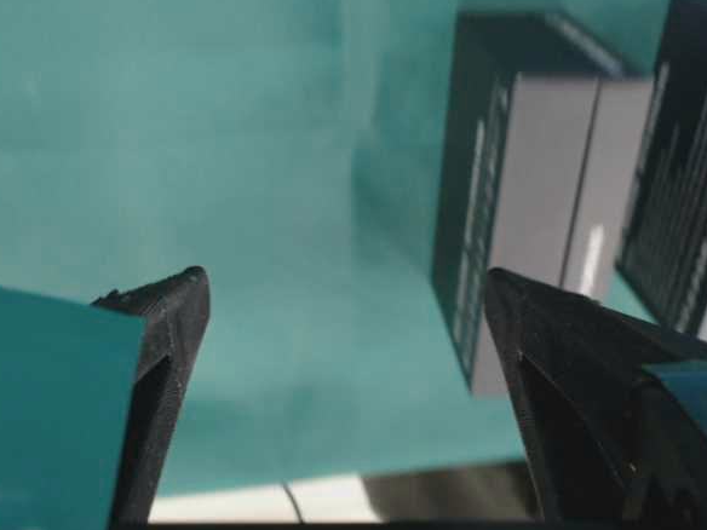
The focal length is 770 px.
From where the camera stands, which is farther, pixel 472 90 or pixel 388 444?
pixel 388 444

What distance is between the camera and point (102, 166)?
1.159 ft

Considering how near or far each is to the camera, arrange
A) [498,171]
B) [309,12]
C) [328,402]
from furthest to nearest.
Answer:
1. [328,402]
2. [309,12]
3. [498,171]

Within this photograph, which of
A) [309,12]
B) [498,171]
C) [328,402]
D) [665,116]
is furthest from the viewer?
[328,402]

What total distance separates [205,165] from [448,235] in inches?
4.74

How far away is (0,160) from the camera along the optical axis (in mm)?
345

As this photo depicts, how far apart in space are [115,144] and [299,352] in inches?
6.00

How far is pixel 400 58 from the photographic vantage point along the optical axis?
347 millimetres

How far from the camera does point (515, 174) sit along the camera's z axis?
28.9 cm

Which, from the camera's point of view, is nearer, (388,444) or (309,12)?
(309,12)

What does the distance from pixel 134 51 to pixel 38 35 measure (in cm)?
4.0

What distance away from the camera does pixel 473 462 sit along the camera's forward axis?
0.493m

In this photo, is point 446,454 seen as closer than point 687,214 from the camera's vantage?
No

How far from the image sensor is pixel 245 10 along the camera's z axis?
32.5 centimetres

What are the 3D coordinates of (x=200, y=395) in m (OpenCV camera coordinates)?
(-0.086, 0.073, 0.434)

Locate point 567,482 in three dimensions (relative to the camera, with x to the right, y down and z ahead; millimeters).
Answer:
(35, 35, 126)

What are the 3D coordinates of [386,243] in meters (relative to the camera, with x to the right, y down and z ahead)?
(0.017, -0.011, 0.399)

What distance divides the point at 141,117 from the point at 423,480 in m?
0.291

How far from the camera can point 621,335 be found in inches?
4.54

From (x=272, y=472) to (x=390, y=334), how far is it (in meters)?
0.121

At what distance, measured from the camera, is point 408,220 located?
39.4cm

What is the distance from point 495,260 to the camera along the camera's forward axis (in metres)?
0.309

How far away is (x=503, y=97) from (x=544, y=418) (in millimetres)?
173
